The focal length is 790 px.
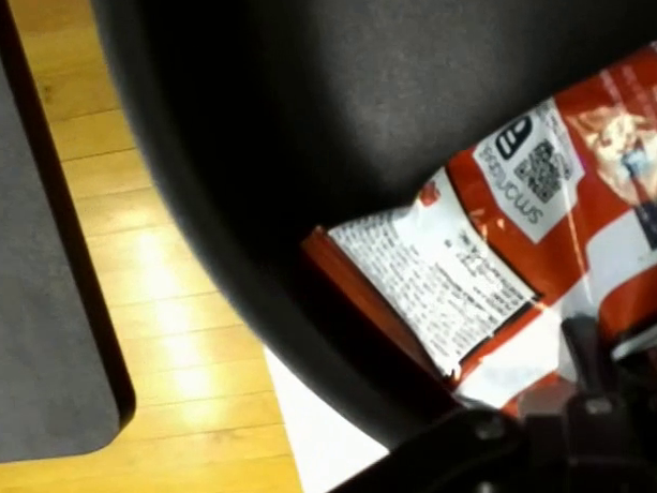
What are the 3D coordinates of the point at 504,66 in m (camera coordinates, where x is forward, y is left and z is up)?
(0.209, -0.047, 0.048)

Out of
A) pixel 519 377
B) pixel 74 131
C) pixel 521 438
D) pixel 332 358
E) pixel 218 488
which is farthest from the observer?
pixel 218 488

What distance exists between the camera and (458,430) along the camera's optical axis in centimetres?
11.6

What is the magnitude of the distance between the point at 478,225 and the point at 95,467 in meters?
1.378

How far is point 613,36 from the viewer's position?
0.653ft

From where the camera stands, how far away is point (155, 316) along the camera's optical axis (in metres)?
1.310

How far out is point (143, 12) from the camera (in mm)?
186

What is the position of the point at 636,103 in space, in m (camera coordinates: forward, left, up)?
(0.155, -0.063, 0.030)

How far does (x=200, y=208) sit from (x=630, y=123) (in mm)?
100

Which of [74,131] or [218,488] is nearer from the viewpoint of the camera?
[74,131]

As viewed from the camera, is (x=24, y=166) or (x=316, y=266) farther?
(x=24, y=166)

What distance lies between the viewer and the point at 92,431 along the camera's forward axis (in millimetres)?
335

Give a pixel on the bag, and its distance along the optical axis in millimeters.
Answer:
(652,142), 153 millimeters

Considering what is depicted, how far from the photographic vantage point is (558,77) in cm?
20.5

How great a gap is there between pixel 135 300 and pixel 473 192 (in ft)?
3.900

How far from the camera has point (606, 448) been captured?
107mm

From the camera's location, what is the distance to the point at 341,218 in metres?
0.218

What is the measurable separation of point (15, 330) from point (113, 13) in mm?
183
